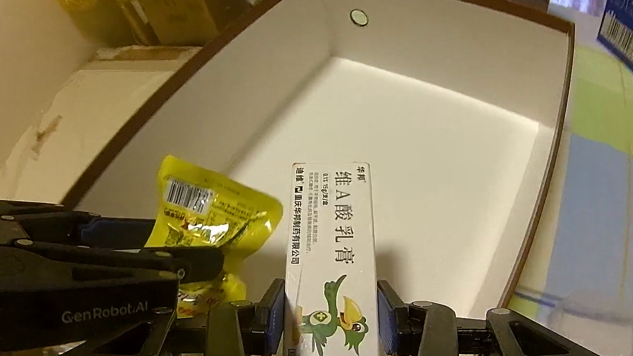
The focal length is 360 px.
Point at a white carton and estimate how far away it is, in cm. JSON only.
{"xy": [332, 332], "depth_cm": 11.9}
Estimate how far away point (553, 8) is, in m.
0.394
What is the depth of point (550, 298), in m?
0.216
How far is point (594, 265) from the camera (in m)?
0.219
